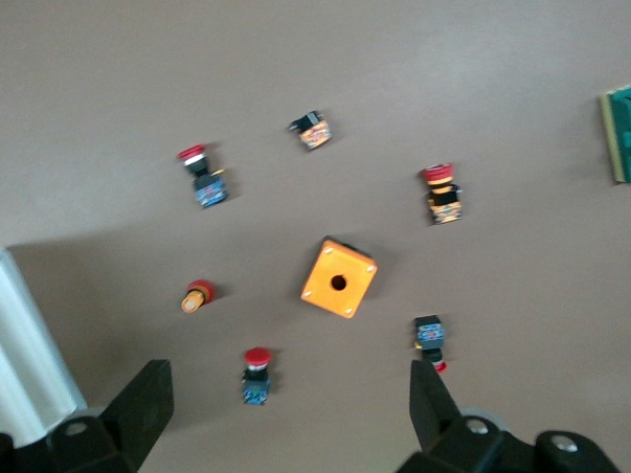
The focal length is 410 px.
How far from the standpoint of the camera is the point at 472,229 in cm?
56.1

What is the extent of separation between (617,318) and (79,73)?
82.8 centimetres

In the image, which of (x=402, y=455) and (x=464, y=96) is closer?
(x=464, y=96)

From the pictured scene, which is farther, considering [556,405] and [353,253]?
[556,405]

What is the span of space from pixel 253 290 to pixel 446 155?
32.9 centimetres

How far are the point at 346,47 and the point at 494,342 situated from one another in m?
0.468

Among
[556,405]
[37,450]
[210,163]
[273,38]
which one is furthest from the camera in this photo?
[556,405]

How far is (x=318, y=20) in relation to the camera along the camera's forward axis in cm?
50.7

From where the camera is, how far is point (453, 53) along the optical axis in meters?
0.511

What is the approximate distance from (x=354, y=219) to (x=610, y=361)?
0.449 meters

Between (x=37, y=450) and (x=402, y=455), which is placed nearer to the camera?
(x=37, y=450)

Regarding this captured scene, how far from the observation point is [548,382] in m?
0.610

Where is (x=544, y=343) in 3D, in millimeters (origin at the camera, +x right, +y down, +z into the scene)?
(344, 161, 596)

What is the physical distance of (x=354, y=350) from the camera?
0.608m

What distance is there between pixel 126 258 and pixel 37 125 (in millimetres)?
212

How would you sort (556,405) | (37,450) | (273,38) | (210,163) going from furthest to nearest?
(556,405) → (210,163) → (273,38) → (37,450)

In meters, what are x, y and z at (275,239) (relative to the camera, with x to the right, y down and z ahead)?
(-0.056, 0.004, 0.574)

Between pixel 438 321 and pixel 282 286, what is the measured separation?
0.231 meters

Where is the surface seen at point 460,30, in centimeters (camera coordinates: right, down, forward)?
(18.4, -26.0, 50.4)

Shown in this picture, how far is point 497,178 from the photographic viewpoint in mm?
544

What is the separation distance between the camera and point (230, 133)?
543mm

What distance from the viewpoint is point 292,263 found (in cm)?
58.1

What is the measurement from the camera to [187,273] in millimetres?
590
